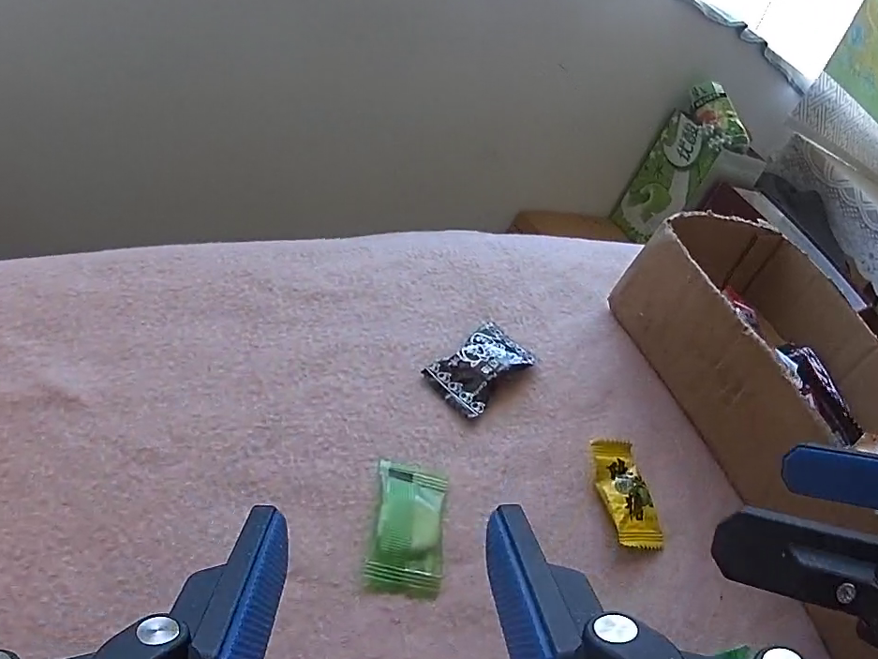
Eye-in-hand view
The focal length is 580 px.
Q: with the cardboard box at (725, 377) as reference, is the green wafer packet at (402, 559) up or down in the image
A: down
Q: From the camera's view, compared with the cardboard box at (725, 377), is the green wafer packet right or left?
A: left
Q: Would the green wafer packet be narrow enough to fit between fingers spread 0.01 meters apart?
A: no
